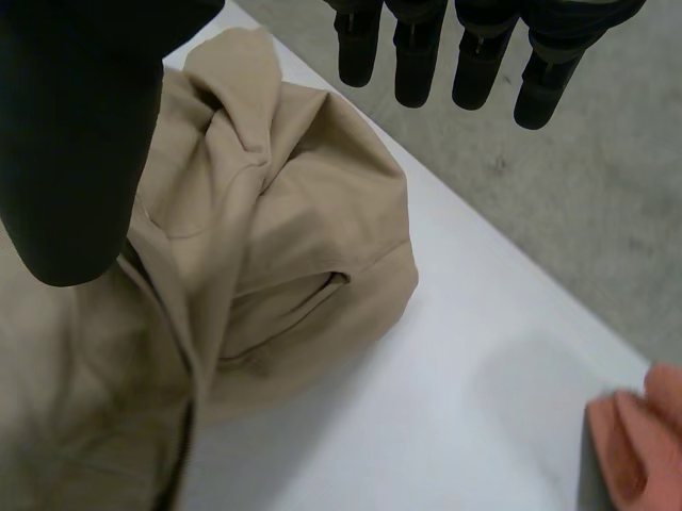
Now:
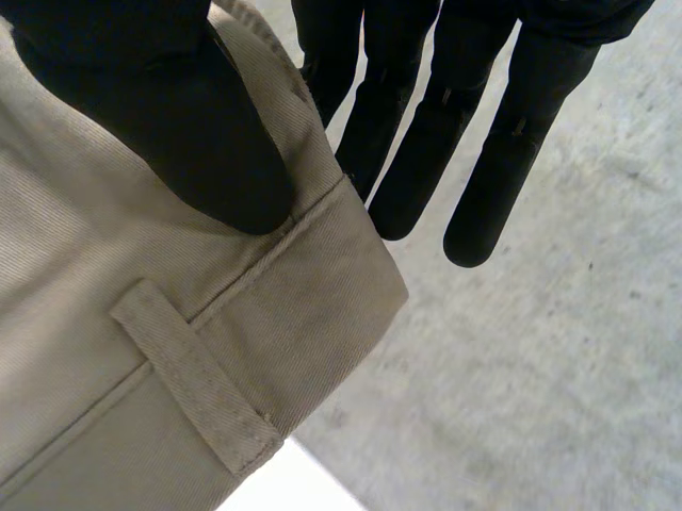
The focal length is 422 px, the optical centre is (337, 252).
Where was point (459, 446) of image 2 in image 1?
[636, 186]
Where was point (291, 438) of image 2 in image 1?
[450, 188]
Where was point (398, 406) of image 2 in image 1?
[569, 150]
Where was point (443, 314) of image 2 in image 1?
[643, 39]
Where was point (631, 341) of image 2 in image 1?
out of view
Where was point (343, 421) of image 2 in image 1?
[505, 169]
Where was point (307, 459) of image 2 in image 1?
[466, 205]
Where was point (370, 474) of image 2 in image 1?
[529, 218]
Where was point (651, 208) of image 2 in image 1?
out of view
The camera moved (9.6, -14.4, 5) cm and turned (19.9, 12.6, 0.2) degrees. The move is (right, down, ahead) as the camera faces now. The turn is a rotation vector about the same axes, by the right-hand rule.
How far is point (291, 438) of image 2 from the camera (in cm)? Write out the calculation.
Same point in image 1: (450, 188)
Lens distortion: small
Corrected for the turn = (450, 188) rotated by (-19.9, -12.6, -0.2) degrees = (354, 336)
Disparity in y = 336 - 438 = -102 px
Pixels from centre = 336 - 252 = 84 px
Depth = (focal length * move down - pixels from centre * move ahead) / disparity = (422 * (-14.4) - 84 * 5) / (-102) = (-6076.8 - 420) / (-102) = -6496.8 / (-102) = 63.7 cm
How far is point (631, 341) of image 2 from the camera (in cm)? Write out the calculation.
Same point in image 1: out of view, so can't triangulate
Depth by eye ~ 49.8 cm
